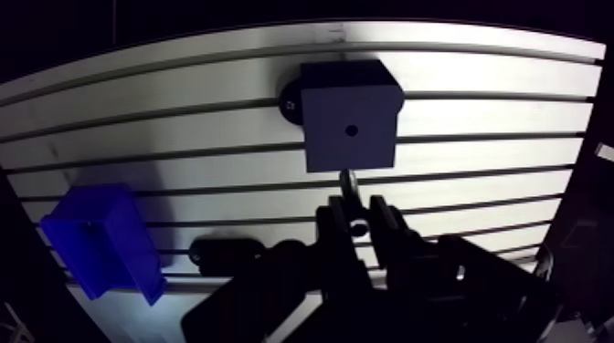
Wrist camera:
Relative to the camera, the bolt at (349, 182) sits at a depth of 0.190 metres.
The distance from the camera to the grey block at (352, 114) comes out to 0.261 metres.
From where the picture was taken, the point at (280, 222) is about 0.419 metres away.
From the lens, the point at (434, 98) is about 0.326 metres away.
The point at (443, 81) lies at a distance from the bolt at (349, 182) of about 0.195 metres.
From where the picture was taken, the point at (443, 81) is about 0.313 metres away.
